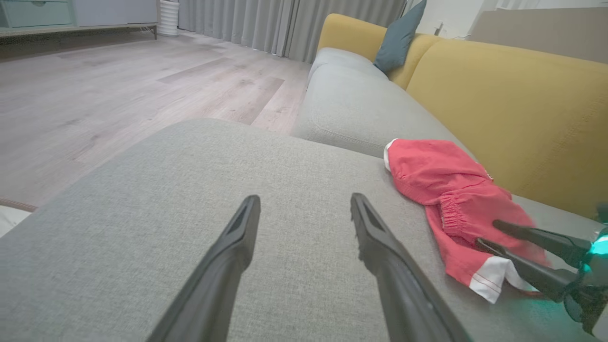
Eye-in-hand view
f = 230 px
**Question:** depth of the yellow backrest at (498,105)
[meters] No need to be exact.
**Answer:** 0.73 meters

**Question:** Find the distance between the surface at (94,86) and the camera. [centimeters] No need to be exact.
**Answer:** 122 centimeters

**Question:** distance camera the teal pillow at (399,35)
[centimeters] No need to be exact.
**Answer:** 163 centimeters

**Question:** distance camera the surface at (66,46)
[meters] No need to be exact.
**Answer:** 1.63 meters

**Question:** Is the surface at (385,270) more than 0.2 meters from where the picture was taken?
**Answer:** no

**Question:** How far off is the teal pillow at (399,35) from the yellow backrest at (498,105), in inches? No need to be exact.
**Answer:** 48 inches

